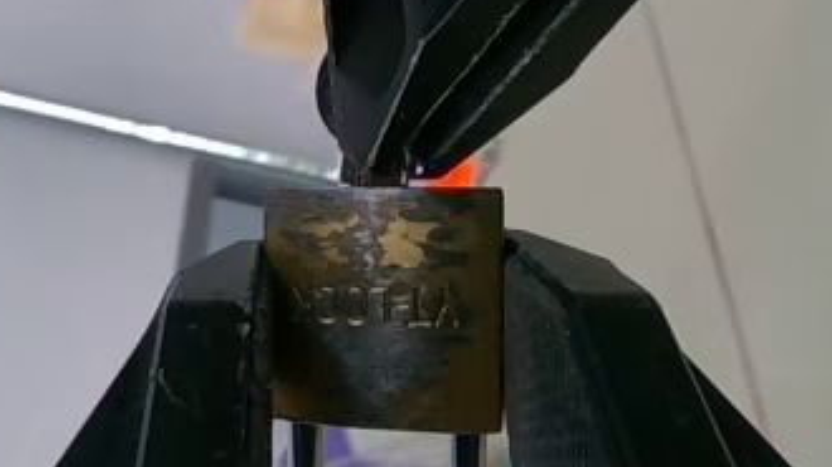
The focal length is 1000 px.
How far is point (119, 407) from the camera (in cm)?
7.1
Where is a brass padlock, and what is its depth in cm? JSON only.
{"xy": [384, 273], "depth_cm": 9.6}
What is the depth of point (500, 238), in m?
0.094
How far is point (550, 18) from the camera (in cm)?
8.5
